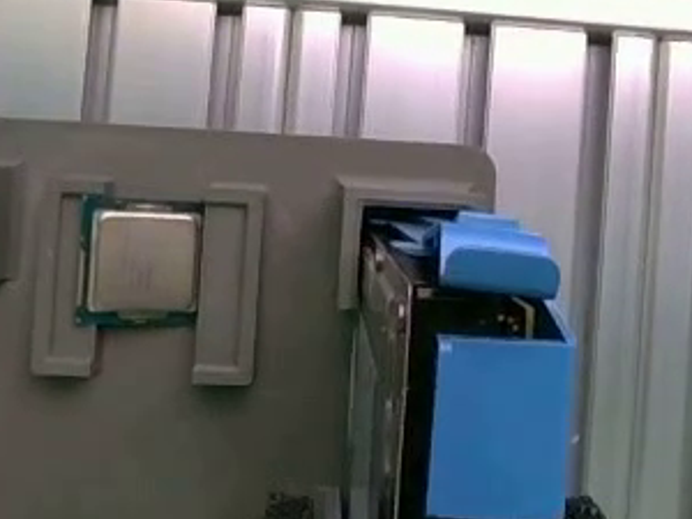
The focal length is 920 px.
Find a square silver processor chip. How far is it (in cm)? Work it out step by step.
Position in the image: (141, 252)
Endpoints: (88, 262), (197, 262)
Size in pixels = 197 - 88 = 109 px
True size ~ 3.1 cm
Depth = focal length * true size / size in pixels = 920 * 3.1 / 109 = 26.2 cm
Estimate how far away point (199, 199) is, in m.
0.28
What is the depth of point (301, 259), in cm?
27.9
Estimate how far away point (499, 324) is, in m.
0.14
